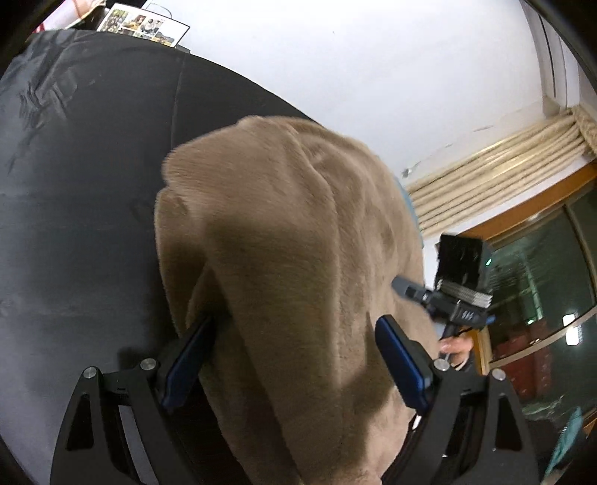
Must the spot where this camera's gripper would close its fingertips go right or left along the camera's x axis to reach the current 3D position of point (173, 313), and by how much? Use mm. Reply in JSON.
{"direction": "left", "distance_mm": 61}

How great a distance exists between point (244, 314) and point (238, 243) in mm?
28

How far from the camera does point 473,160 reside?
1.063 m

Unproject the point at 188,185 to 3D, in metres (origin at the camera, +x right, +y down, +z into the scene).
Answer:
(-0.046, -0.031, 0.089)

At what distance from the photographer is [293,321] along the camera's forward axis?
8.5 cm

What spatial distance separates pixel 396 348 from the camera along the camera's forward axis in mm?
83

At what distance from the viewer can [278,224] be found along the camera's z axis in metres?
0.092

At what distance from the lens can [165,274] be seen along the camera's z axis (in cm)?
10.0

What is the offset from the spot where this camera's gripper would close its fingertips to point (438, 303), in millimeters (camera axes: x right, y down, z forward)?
(136, 10, 53)

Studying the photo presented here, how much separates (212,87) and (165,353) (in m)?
0.301

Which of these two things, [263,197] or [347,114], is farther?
[347,114]

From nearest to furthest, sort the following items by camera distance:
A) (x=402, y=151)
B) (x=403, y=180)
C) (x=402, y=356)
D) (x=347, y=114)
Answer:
(x=402, y=356) < (x=347, y=114) < (x=402, y=151) < (x=403, y=180)

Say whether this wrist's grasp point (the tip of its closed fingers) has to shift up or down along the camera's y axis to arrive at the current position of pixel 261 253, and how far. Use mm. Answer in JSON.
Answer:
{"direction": "up", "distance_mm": 36}

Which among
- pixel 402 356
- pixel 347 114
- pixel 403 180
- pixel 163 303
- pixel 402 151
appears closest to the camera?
pixel 402 356

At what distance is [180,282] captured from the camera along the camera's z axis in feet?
0.337

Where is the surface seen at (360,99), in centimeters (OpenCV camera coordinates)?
(29.7, -70.6, 82.9)

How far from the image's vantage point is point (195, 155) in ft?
0.298

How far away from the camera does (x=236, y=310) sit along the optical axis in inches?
3.48

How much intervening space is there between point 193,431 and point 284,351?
0.243 feet

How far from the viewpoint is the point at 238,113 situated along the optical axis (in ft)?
0.786

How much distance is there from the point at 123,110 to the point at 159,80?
0.096 metres

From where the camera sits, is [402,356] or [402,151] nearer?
[402,356]

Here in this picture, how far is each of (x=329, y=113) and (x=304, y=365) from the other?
1.091 metres

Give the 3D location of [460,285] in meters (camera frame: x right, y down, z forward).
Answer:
(0.198, 0.035, 0.221)

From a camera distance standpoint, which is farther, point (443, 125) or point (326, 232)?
point (443, 125)

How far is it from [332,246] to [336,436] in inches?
3.26

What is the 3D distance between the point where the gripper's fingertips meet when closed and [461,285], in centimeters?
21.7
